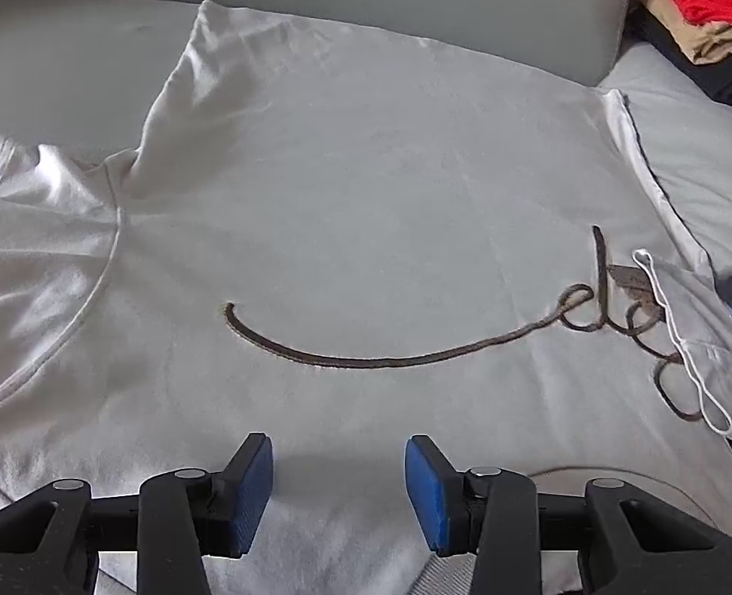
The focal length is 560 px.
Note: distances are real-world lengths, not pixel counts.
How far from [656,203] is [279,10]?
415 millimetres

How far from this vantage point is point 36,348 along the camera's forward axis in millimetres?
166

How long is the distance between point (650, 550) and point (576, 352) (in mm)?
172

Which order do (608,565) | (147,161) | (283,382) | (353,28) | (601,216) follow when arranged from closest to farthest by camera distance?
1. (608,565)
2. (283,382)
3. (147,161)
4. (601,216)
5. (353,28)

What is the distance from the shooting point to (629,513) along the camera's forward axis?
0.09 m

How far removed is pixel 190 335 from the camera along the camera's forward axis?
0.19m

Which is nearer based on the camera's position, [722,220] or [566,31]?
[722,220]

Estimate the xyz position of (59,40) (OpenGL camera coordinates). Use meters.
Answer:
(-0.248, 0.214, -0.377)

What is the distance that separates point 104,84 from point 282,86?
12.8cm

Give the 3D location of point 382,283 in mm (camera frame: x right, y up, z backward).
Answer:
(7, 6, -249)

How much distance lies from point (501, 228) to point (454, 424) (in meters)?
0.15

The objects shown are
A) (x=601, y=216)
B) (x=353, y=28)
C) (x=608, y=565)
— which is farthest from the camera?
(x=353, y=28)

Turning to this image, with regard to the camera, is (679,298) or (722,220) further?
(722,220)

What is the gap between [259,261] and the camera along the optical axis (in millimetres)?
238

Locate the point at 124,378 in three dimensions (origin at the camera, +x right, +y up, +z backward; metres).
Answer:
(-0.079, -0.026, -0.171)

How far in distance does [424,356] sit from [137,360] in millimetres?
108

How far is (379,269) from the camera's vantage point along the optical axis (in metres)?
0.26

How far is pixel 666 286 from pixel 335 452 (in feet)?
0.79

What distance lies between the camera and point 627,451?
199 millimetres

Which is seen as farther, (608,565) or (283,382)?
(283,382)

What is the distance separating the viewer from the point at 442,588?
0.485 feet

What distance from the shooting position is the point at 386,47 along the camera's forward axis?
486 mm

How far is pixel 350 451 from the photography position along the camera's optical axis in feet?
0.58
